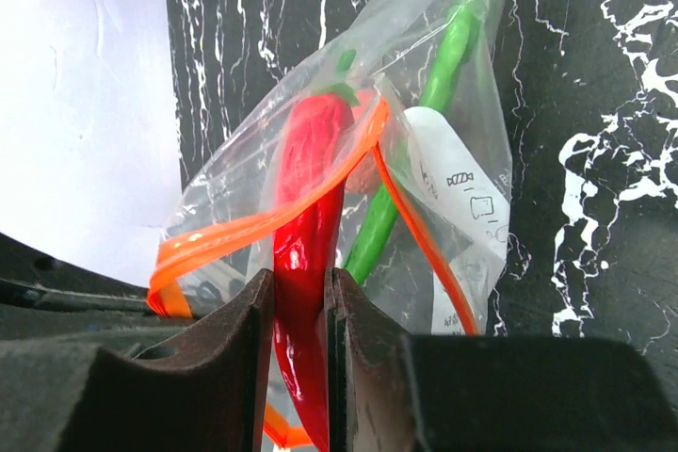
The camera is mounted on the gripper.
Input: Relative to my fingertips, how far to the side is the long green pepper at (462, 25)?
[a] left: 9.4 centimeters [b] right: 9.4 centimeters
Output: [b]
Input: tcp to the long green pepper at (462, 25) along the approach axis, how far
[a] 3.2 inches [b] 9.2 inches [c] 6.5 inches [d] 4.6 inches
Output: [c]
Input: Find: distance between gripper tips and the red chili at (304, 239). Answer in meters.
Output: 0.019 meters
